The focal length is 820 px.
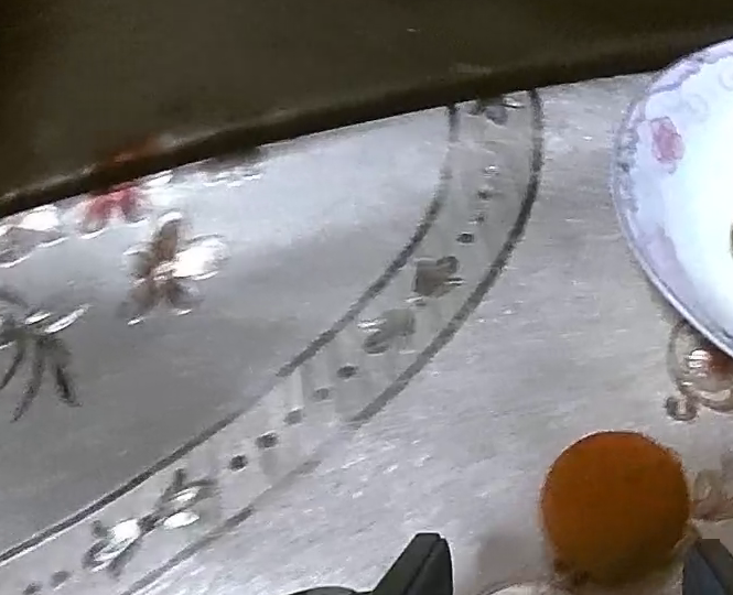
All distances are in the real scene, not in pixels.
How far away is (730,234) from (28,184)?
0.262 m

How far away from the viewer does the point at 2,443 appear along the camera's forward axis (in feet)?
0.814

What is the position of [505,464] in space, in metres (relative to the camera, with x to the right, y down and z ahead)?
(0.036, 0.044, 0.213)

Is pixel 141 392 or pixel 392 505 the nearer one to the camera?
pixel 392 505

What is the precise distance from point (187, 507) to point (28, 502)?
56 millimetres

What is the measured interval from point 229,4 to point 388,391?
146 mm

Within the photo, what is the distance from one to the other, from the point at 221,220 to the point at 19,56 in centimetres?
10.0

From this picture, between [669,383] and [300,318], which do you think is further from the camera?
[300,318]

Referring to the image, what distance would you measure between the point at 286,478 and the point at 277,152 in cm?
13.5

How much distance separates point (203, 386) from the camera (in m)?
0.249

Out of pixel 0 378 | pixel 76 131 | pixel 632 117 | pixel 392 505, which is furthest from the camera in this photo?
pixel 76 131

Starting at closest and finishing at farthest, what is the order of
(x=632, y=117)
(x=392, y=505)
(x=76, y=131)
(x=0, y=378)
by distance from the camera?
(x=392, y=505) < (x=632, y=117) < (x=0, y=378) < (x=76, y=131)

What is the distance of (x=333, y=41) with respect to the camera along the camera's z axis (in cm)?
29.1

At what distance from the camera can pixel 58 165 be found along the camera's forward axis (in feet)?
1.015

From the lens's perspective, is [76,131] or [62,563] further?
[76,131]

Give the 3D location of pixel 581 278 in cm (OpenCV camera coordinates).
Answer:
(6.7, -0.6, 25.1)

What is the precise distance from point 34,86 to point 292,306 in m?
0.132

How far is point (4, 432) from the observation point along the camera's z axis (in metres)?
0.251

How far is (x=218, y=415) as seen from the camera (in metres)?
0.240

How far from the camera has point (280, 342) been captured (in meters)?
0.255

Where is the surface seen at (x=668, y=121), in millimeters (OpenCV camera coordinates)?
(99, -60, 257)

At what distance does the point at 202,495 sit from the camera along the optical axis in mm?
223

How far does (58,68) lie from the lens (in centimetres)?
27.9
